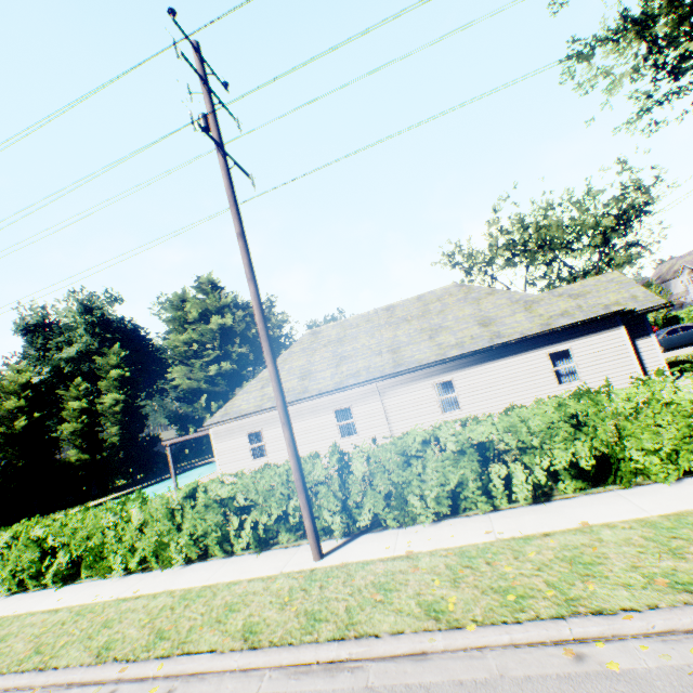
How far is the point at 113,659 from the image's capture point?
5.20m

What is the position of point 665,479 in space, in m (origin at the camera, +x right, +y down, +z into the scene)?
(5.64, 2.35, 6.13)

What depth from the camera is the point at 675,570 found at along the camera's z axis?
3.95 m

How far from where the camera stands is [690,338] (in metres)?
24.3

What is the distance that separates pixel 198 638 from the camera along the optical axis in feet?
16.9

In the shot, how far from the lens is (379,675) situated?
3.76 meters

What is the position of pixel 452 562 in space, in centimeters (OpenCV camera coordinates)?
(162, 332, 533)

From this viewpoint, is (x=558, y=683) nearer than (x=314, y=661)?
Yes

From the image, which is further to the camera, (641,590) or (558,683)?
(641,590)

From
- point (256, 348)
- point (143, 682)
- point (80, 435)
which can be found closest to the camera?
point (143, 682)

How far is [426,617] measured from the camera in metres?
4.28

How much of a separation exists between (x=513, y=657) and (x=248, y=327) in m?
76.9

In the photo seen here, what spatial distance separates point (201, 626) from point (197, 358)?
147 feet

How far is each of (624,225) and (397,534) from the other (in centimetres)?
3890

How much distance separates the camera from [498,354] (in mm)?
15508

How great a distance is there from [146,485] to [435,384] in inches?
1181

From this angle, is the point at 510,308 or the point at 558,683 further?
the point at 510,308

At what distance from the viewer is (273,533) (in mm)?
8414

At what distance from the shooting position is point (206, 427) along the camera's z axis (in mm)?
18594

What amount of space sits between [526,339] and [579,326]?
2277mm

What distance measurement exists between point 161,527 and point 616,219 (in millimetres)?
38982

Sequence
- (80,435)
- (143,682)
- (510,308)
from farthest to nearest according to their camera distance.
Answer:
(80,435), (510,308), (143,682)

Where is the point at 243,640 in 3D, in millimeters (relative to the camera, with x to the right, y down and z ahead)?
(-1437, 4086, 4816)
